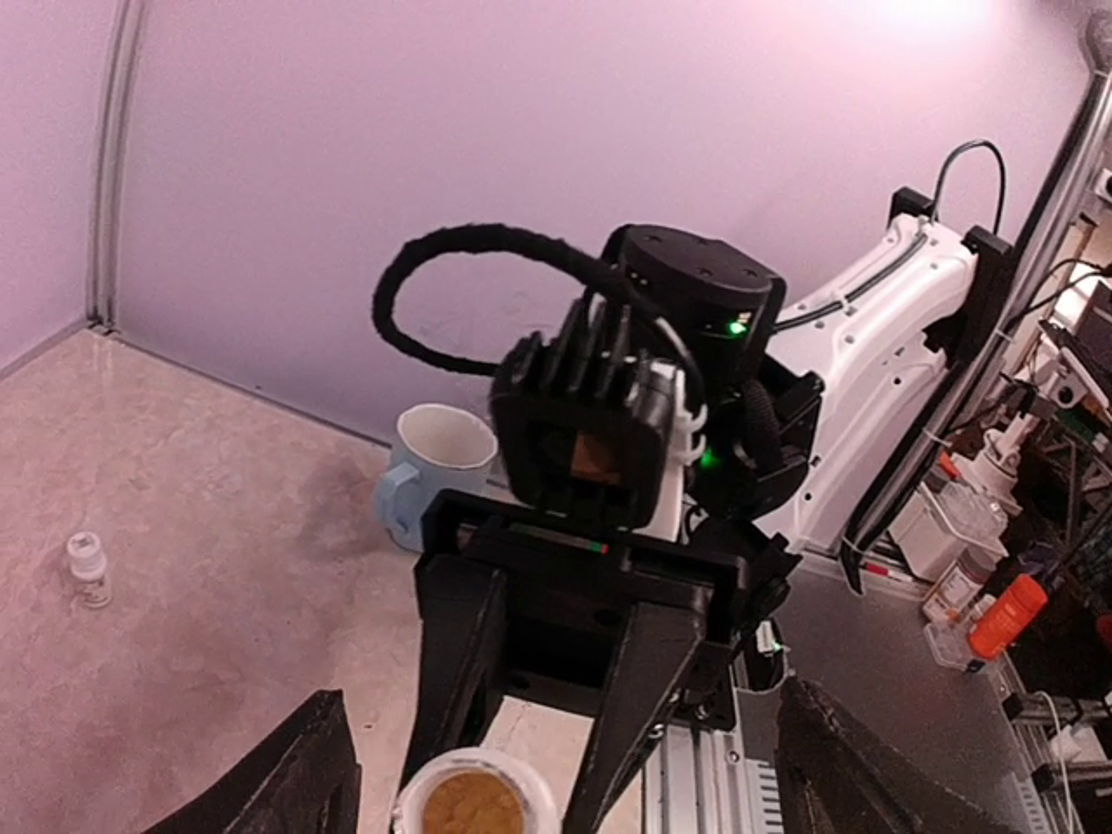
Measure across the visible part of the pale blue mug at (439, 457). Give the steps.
Real size ≈ 12.3 cm
Edges: (410, 547), (456, 409)
Size in the image = √((456 − 410)² + (547 − 409)²) = 145 px
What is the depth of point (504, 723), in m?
0.404
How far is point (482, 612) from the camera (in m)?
0.154
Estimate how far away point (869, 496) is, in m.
0.691
